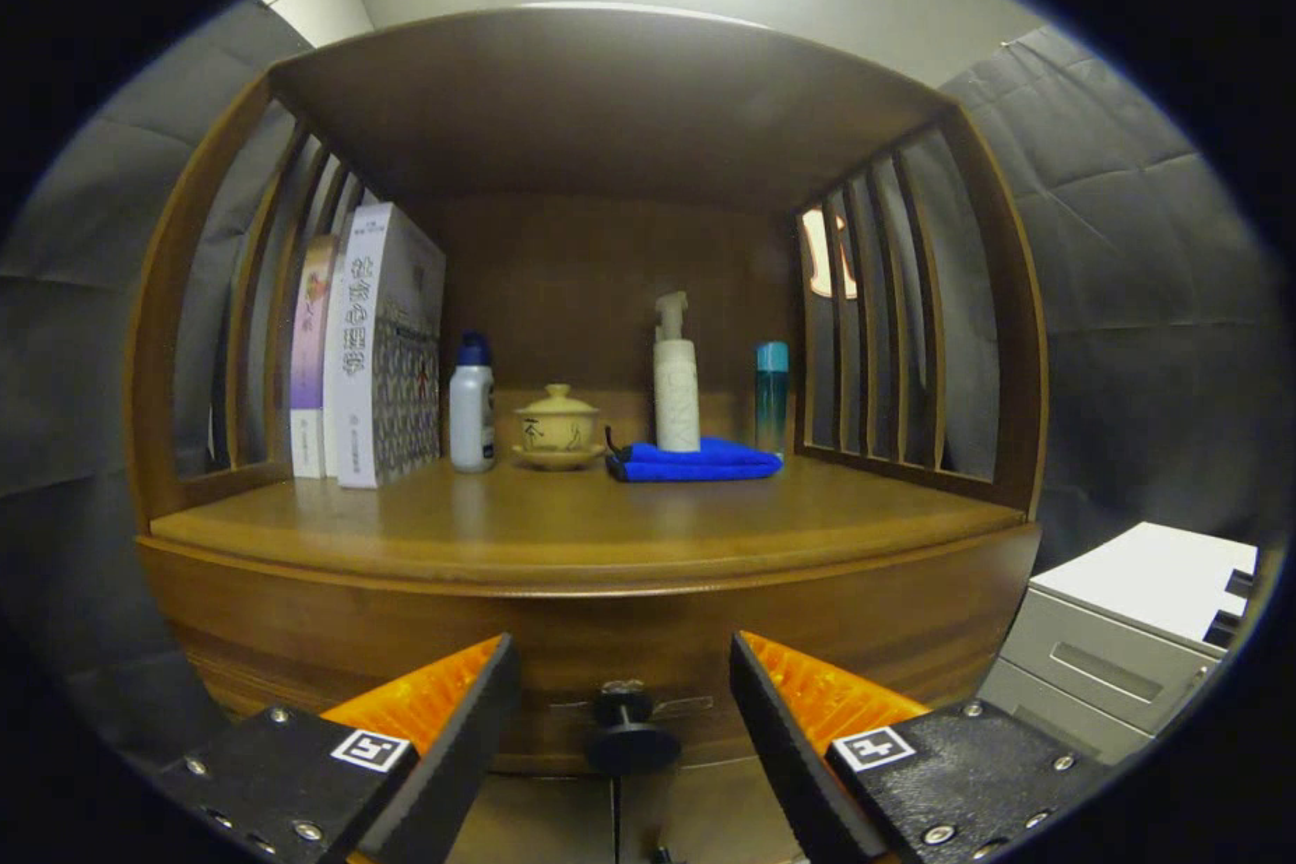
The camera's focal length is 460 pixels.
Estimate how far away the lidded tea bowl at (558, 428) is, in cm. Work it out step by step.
Physical size ≈ 7.8 cm
Edge pixels: (517, 427), (603, 427)
Size in pixels = 603 − 517 = 86 px
Depth = focal length × physical size / size in pixels = 460 × 7.8 / 86 = 41.7 cm
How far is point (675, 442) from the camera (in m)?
0.446
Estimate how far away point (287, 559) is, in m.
0.158
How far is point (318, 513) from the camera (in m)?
0.226
